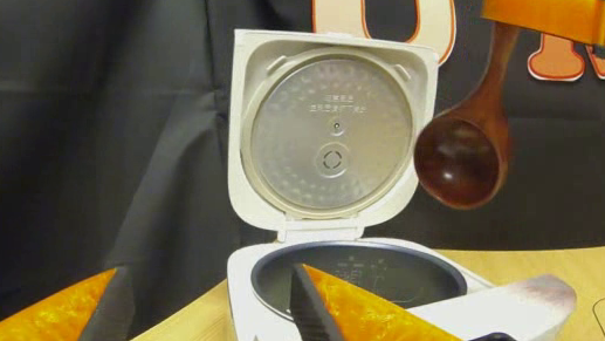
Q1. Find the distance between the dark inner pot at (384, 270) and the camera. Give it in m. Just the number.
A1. 0.429

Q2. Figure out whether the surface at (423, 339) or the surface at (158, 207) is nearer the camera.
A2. surface at (423, 339)

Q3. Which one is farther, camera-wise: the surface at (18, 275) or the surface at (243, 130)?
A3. surface at (18, 275)

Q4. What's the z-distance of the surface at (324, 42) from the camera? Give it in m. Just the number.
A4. 0.371

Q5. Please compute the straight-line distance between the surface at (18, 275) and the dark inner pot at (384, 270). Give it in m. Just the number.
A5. 0.599

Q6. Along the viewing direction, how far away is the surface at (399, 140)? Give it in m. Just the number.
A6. 0.440

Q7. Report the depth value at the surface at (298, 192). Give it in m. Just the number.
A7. 0.435

